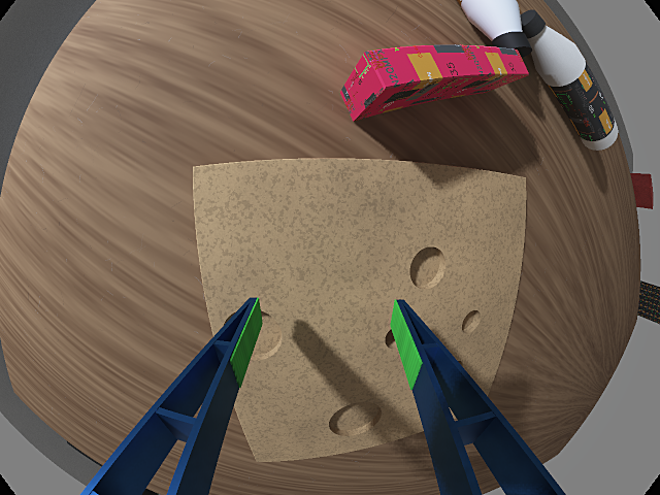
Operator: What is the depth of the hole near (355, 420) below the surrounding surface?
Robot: approximately 0.6 centimetres
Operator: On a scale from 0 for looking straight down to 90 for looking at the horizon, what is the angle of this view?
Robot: approximately 15°
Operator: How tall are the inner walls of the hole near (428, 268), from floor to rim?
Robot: approximately 0.6 centimetres
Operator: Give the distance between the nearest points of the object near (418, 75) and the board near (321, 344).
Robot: approximately 2.2 centimetres
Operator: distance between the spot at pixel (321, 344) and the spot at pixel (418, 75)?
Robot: approximately 13.6 centimetres
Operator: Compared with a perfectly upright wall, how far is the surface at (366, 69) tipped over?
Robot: approximately 0°
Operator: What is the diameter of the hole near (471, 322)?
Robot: approximately 1.8 centimetres
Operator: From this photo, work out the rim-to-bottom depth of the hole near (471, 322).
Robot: approximately 0.6 centimetres
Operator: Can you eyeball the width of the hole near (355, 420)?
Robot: approximately 3.8 centimetres
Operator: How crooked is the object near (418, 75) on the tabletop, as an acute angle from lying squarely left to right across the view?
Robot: approximately 23°
